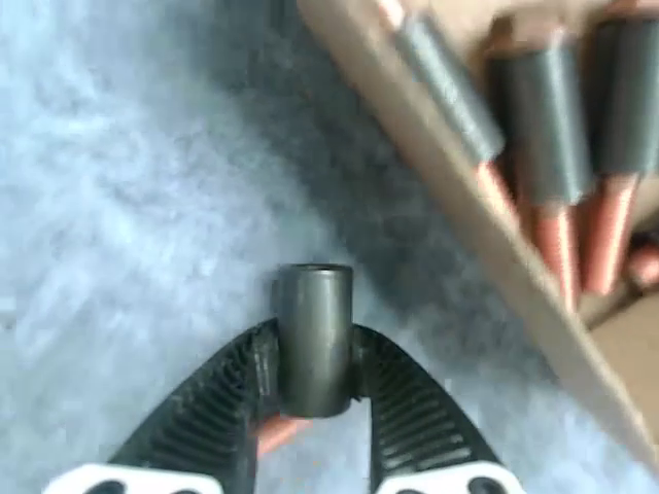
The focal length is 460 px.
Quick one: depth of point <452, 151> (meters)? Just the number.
0.074
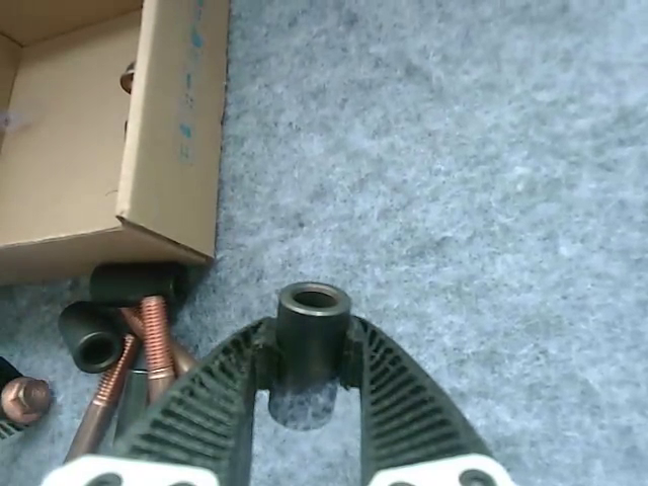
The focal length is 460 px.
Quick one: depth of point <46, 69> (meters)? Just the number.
0.265
